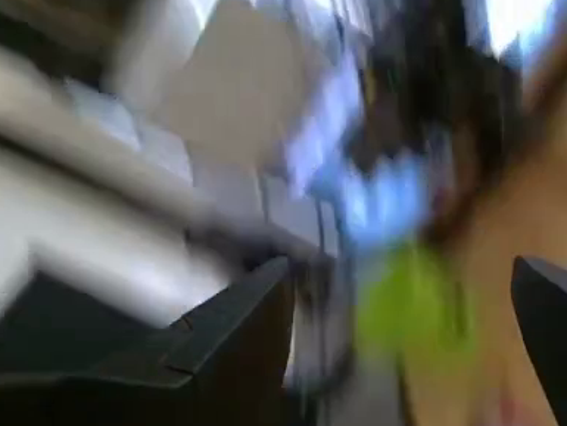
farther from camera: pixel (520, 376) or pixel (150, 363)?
pixel (520, 376)
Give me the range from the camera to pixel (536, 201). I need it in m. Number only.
0.517
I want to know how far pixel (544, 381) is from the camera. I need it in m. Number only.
0.087
